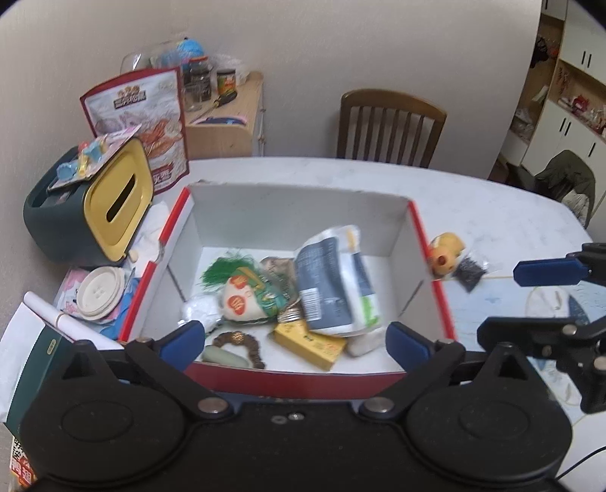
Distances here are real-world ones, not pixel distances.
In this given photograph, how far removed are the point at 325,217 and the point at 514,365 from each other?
278 mm

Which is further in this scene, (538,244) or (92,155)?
(538,244)

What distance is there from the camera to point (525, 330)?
0.12 meters

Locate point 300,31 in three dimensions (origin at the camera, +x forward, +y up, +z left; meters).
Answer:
(0.693, 0.750, 0.013)

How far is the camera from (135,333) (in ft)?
0.61

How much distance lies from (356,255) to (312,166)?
30.3 cm

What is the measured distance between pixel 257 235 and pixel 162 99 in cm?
25.4

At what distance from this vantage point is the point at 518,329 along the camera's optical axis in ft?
0.39

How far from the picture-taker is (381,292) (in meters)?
0.34

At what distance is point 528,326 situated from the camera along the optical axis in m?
0.11

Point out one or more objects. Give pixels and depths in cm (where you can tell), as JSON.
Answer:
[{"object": "dark green carton", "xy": [34, 375]}, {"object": "yellow lid", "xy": [104, 219], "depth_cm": 27.3}, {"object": "white wad", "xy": [197, 309], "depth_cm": 28.2}, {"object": "bead bracelet", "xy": [242, 343]}, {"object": "white lid", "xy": [100, 291], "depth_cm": 27.9}, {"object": "snack bag", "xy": [144, 123]}]

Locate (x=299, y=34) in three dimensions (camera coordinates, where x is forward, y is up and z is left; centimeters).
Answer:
(70.1, 74.3, 2.0)

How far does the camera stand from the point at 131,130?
0.29 meters

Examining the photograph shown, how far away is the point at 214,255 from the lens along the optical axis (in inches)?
14.12

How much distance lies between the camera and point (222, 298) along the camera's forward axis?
0.28 metres

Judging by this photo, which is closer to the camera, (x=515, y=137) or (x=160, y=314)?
(x=160, y=314)

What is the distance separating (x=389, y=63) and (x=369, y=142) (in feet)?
1.07
